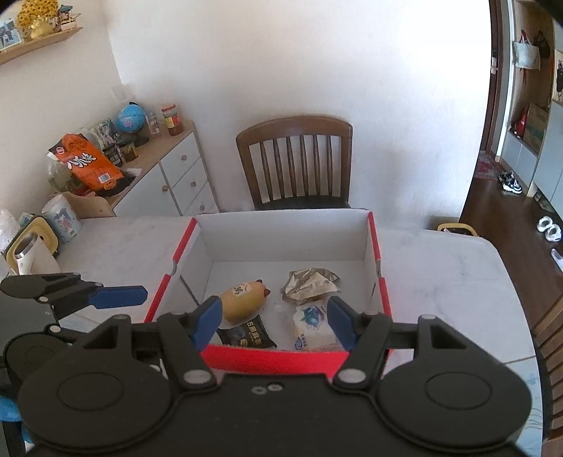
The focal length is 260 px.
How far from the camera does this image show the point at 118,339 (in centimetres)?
6.9

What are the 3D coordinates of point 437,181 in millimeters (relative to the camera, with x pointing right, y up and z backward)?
(728, 264, -998)

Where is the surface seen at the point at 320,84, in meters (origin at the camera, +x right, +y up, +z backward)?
(0.164, 0.583, -0.844)

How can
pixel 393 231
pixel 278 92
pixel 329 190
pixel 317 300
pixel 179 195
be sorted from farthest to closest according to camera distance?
1. pixel 329 190
2. pixel 179 195
3. pixel 278 92
4. pixel 393 231
5. pixel 317 300

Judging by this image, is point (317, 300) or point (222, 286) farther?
point (222, 286)

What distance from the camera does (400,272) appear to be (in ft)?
1.301

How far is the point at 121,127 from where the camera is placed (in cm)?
94.2

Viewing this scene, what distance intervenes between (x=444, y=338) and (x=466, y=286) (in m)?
0.382

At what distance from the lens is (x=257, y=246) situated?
16.98 inches

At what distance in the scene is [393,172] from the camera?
1030 mm

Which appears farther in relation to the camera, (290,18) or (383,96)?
(383,96)

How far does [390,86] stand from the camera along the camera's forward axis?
2.563ft

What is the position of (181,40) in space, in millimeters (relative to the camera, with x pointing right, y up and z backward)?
(-383, 809, -776)

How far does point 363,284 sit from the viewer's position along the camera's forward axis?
392mm

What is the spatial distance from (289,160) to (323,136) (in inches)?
6.79

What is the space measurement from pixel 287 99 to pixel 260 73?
148mm

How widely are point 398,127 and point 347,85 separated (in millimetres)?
259

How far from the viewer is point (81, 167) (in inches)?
23.51

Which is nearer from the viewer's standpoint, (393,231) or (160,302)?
(160,302)

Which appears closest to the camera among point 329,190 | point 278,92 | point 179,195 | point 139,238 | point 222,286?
point 222,286

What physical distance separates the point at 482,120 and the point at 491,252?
29.63 inches

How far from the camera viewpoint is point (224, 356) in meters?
0.257

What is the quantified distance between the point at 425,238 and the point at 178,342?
19.07 inches
